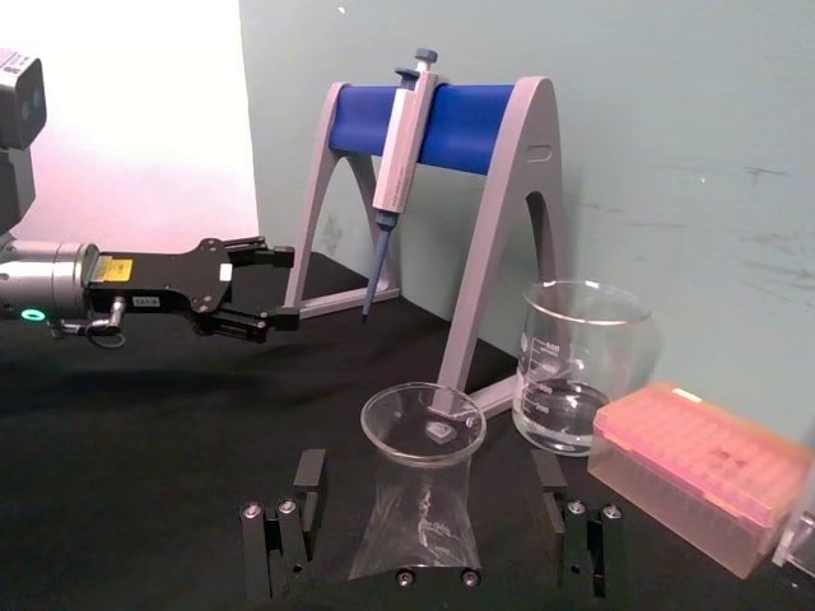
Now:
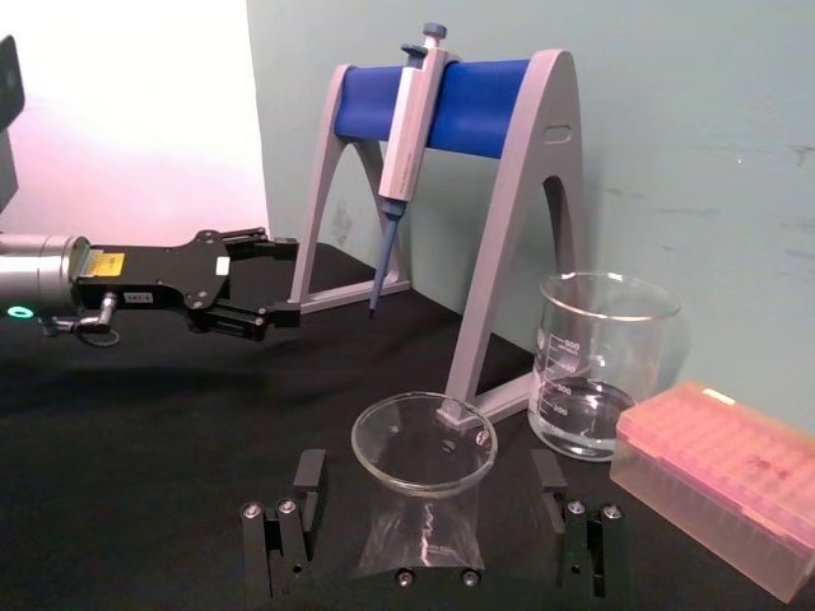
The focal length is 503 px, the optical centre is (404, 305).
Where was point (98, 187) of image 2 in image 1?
[92, 195]
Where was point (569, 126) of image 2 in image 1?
[550, 146]
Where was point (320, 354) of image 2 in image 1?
[314, 358]
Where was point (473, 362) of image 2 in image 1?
[461, 363]
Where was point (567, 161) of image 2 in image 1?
[548, 177]
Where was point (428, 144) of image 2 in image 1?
[419, 160]
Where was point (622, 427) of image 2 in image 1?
[598, 422]
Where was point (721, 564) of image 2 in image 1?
[687, 546]
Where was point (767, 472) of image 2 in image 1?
[727, 462]
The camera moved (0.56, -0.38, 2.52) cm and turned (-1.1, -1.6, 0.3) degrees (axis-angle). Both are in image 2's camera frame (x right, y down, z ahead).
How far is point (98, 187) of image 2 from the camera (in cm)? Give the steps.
In image 1: (92, 195)
Lens distortion: small
Without the rotation = (92, 195) rotated by (1.1, 1.6, -0.3) degrees = (109, 188)
Shift in x = 109 - 98 = 11 px
Pixels from centre = 109 - 404 = -295 px
Depth = (focal length × move right - pixels from centre × move ahead) / shift = (503 × 0.56 - (-295) × 2.52) / 11 = (281.68 - (-743.4)) / 11 = 1025.08 / 11 = 93.2 cm
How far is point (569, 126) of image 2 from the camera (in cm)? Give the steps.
In image 1: (550, 146)
Lens distortion: small
Without the rotation = (550, 146) rotated by (1.1, 1.6, -0.3) degrees = (565, 133)
Shift in y = 133 - 126 = 7 px, too small to triangulate
Estimated depth ≈ 34.1 cm
